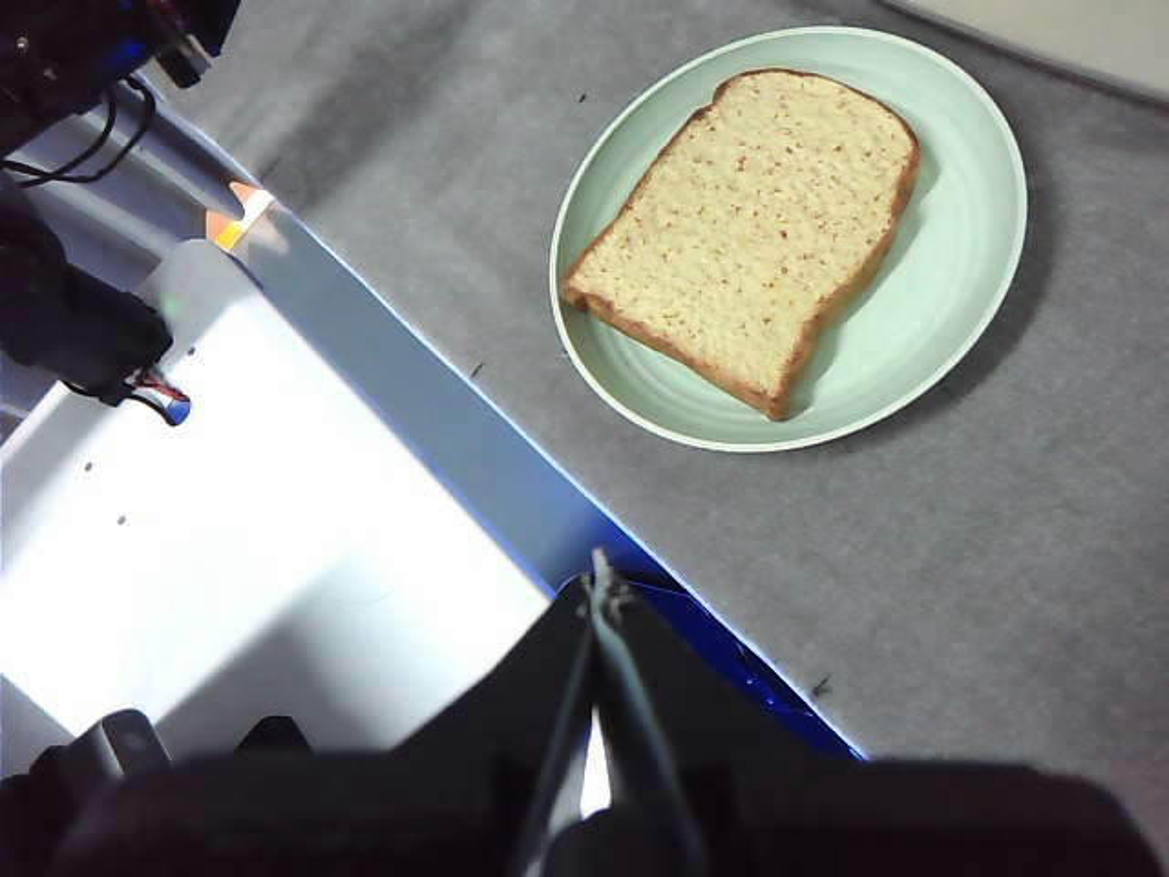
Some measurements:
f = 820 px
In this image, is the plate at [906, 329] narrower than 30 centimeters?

Yes.

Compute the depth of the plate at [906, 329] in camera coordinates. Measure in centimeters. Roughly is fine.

33 centimeters.

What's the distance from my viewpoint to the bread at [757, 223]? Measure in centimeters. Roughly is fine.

35 centimeters.

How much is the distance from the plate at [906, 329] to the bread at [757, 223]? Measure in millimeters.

77 millimeters.

